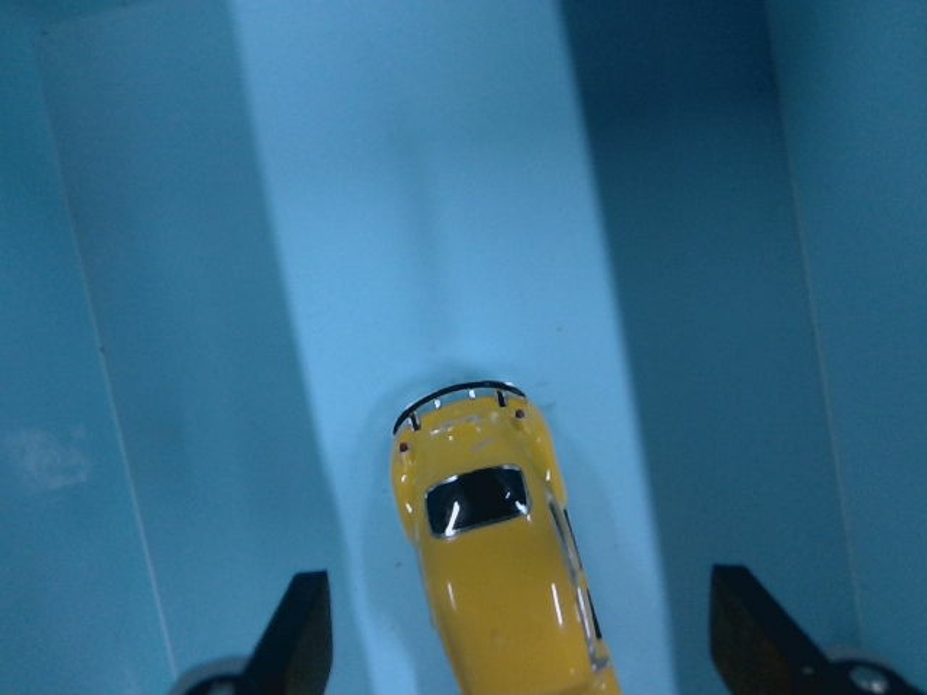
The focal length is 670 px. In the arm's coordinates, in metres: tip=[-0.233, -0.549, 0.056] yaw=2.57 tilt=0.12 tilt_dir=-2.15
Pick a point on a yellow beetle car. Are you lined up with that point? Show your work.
Yellow beetle car: pixel (478, 484)
Spot straight below the gripper: (513, 579)
Gap right in the picture ≈ -0.007 m
Gap up in the picture ≈ 0.023 m
Picture right, in the arm's axes = (cos(yaw), sin(yaw)) = (cos(2.57), sin(2.57)) = (-0.841, 0.541)
Picture up, in the arm's axes = (-sin(yaw), cos(yaw)) = (-0.541, -0.841)
Move = gap right × picture right + gap up × picture up = -0.007 × (-0.841, 0.541) + 0.023 × (-0.541, -0.841) = (-0.007, -0.023) m
Goal = tip + move = (-0.233, -0.549) + (-0.007, -0.023) = (-0.240, -0.572) m
Length of the move = √((-0.007)² + (-0.023)²) = 0.024 m
Lined up (within 0.02 m)? 0.024 ≥ 0.02, so no
